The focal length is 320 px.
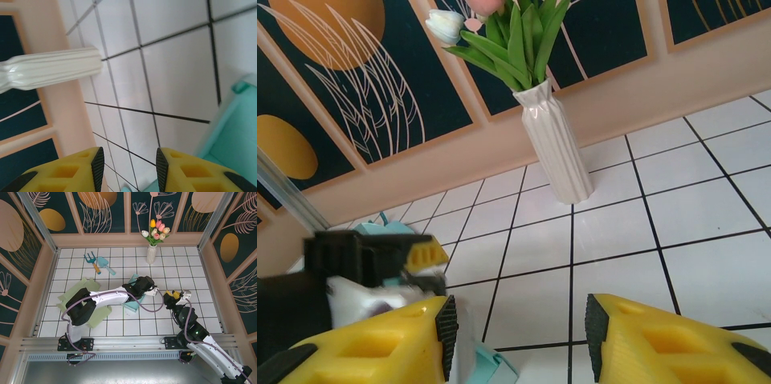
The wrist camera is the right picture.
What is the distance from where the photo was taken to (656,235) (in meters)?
0.364

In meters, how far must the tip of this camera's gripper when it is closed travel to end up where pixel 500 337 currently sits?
0.275

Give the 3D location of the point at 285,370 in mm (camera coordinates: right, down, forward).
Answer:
(-40, 31, 56)

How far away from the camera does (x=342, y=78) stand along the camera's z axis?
65.8 cm

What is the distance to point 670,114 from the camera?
0.578 metres

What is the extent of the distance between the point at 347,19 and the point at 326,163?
1.189 ft

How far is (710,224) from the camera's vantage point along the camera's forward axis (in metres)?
0.343

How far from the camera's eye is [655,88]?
56.6 cm

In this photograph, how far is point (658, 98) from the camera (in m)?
0.574

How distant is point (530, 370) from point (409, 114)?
0.566 metres

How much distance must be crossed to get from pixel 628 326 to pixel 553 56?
0.572 m

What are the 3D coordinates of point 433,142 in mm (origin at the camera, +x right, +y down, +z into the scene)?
(-180, -118, 709)

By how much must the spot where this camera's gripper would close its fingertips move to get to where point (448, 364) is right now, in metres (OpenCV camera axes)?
(-0.021, 0.016, 0.000)

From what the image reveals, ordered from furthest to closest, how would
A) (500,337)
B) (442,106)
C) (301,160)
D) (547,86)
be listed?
(301,160) > (442,106) > (547,86) > (500,337)

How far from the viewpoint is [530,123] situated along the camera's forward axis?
1.373ft

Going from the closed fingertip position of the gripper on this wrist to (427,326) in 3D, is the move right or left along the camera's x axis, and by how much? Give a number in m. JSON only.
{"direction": "left", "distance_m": 0.022}

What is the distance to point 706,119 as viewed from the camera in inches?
20.13

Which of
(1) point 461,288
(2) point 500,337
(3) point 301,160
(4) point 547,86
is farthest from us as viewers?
(3) point 301,160

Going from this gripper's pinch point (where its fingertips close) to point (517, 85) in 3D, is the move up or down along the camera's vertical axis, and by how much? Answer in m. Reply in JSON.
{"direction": "up", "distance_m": 0.174}

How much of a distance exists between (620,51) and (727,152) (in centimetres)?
24.8

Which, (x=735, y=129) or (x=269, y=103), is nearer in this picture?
(x=735, y=129)

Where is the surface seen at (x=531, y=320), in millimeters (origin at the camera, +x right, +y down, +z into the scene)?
(19, 135, 342)

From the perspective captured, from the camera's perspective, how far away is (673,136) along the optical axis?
0.511m

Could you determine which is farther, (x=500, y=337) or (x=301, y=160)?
(x=301, y=160)

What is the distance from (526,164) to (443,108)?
0.685ft

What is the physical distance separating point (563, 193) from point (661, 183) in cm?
13.6

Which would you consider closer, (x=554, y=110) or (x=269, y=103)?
(x=554, y=110)
